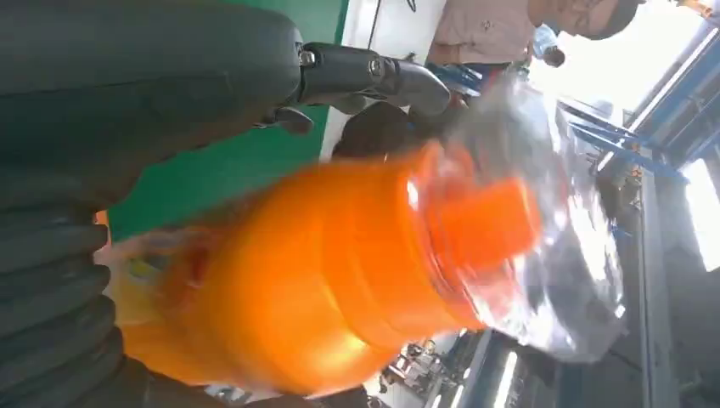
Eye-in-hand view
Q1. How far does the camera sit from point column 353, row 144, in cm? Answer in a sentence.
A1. In camera coordinates, point column 353, row 144 has a depth of 98.3 cm.

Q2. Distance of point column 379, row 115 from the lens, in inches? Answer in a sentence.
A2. The distance between the lens and point column 379, row 115 is 39.7 in.

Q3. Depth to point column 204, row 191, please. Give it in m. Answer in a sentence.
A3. The estimated depth of point column 204, row 191 from the camera is 0.581 m.

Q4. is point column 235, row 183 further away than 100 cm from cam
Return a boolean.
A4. False

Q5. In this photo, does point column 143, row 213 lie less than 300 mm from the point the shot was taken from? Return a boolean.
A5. False

